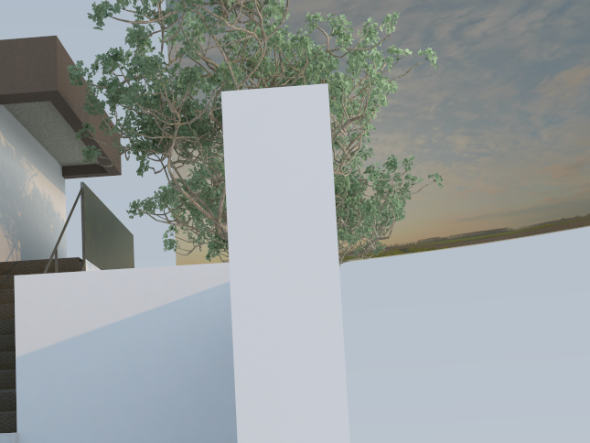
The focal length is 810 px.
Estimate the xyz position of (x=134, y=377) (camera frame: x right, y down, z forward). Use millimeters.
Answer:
(-1508, 1461, 7436)

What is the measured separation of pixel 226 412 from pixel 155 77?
384 cm

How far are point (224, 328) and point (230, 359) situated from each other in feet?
0.98

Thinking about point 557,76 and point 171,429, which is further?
point 557,76

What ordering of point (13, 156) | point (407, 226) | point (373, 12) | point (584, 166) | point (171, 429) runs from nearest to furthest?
point (171, 429), point (13, 156), point (584, 166), point (407, 226), point (373, 12)

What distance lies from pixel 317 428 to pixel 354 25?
2037 centimetres

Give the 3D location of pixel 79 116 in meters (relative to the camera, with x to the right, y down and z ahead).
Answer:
(-3.01, -1.45, 11.38)

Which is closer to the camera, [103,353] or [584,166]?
[103,353]

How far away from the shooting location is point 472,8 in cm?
2157

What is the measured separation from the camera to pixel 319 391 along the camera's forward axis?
11.3ft

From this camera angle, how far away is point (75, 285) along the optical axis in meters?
7.65

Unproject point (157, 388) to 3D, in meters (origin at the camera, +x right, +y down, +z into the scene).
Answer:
(-1.29, 1.56, 7.41)

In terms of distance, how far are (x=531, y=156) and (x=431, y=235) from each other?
9.76ft

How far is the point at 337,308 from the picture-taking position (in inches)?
139

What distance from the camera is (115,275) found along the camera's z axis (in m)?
7.67

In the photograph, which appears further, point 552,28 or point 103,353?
point 552,28

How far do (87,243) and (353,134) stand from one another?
410 cm

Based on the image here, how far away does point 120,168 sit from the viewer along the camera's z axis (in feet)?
45.6

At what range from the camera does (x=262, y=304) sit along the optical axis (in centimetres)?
355

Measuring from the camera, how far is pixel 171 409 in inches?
290

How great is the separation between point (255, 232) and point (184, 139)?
20.8 feet

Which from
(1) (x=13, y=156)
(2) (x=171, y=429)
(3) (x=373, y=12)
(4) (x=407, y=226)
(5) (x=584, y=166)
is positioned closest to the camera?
(2) (x=171, y=429)

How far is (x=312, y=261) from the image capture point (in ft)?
11.8
